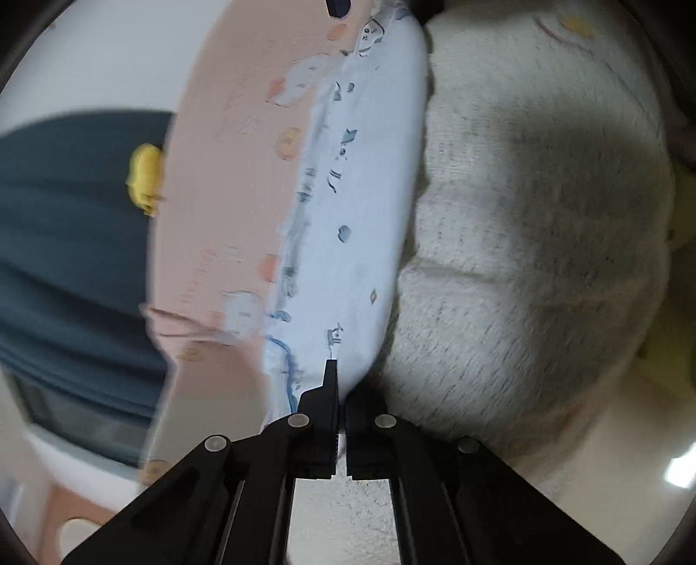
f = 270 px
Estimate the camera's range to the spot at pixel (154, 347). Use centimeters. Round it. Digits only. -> 76
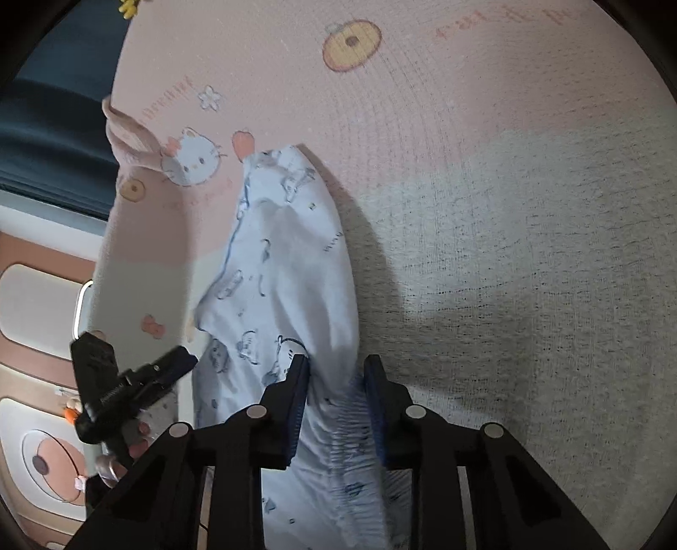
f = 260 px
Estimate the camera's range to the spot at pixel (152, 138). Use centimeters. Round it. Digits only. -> 41
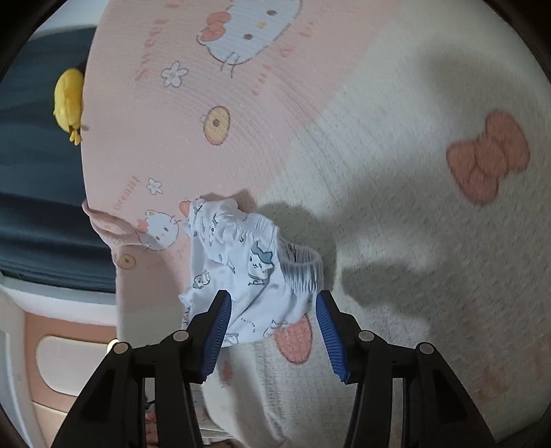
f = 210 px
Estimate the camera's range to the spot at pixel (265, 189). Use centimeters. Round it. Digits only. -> 25
